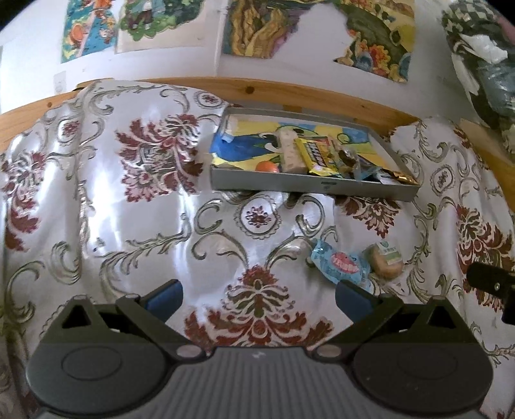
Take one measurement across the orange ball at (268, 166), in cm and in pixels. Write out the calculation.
Actual span ≈ 3.2 cm
Edge pixels: (256, 165), (278, 167)
Span in the image = √((278 - 256)² + (167 - 165)²) = 22 px
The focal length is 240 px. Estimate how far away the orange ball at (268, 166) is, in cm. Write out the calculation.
Depth = focal length · actual span / span in the image = 240 · 3.2 / 22 = 34.9 cm
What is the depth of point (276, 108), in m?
0.526
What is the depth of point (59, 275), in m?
0.185
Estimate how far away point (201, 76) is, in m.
0.484
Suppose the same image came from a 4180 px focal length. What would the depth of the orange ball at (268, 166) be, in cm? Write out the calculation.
Depth = focal length · actual span / span in the image = 4180 · 3.2 / 22 = 608.0 cm
